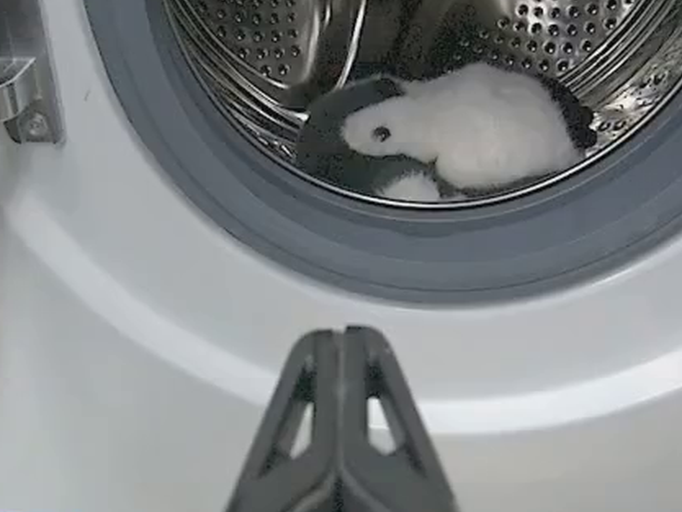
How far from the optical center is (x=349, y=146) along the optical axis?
572 millimetres

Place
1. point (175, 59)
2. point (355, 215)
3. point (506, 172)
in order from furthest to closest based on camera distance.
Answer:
point (506, 172) > point (355, 215) > point (175, 59)

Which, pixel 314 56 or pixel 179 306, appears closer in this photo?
pixel 179 306

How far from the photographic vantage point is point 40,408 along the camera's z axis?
0.468m

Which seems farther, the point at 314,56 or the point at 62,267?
the point at 314,56

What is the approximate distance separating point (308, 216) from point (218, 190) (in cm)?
5.7

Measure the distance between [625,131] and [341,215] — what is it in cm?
17.2

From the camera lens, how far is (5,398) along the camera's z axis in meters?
0.464

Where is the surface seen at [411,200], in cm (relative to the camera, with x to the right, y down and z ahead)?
(4.4, -3.5, 51.8)

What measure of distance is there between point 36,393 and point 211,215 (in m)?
0.157

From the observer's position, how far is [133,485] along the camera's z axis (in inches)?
19.72

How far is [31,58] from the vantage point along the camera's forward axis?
0.370 meters

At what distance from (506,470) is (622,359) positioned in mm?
97

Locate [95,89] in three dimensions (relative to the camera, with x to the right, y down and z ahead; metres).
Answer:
(-0.118, -0.080, 0.384)

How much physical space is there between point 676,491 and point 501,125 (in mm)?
272

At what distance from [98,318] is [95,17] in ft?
0.519

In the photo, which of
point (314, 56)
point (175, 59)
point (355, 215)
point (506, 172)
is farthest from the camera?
point (314, 56)

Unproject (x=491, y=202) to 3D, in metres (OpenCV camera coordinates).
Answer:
(0.092, -0.033, 0.498)

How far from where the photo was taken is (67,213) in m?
0.419

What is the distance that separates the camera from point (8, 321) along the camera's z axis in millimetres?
434

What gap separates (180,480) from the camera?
1.625ft

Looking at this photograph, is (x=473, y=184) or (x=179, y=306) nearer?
(x=179, y=306)

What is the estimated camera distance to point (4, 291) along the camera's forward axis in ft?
1.389
